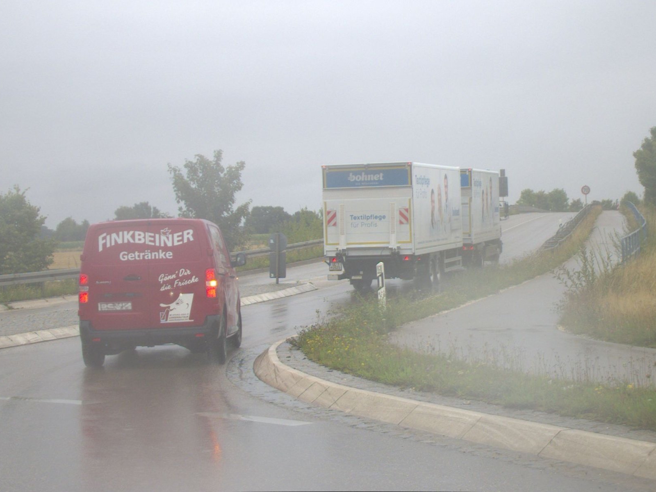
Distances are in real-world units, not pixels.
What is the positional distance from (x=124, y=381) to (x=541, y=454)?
8.78 metres

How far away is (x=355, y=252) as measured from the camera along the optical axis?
37963 mm

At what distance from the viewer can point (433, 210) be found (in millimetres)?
38911

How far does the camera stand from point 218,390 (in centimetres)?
1754

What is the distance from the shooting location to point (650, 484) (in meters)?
8.52

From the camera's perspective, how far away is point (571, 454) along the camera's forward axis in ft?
30.4

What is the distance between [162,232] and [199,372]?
179cm

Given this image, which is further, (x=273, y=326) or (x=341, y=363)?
(x=273, y=326)

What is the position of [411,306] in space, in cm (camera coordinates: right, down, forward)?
(128, 92, 2153)

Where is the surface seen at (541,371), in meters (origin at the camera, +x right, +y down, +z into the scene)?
(1.74, 1.02, 11.45)

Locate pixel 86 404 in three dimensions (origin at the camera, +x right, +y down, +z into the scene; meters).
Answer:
(-2.98, 1.95, 17.38)

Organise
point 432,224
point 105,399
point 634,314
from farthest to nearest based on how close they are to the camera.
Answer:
1. point 432,224
2. point 634,314
3. point 105,399

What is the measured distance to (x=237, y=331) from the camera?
1838 centimetres

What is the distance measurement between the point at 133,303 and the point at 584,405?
832 centimetres

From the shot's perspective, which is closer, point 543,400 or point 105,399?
point 543,400

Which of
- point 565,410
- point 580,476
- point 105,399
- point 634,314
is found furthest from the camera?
point 634,314

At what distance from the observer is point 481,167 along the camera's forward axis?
46.3 m

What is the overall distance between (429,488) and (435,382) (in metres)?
3.98

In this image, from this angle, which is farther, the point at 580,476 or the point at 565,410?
the point at 565,410

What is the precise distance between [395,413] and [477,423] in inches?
50.8

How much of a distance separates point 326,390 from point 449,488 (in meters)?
5.10

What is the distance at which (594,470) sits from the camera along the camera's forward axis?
9004 millimetres

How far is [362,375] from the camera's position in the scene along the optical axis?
46.3ft
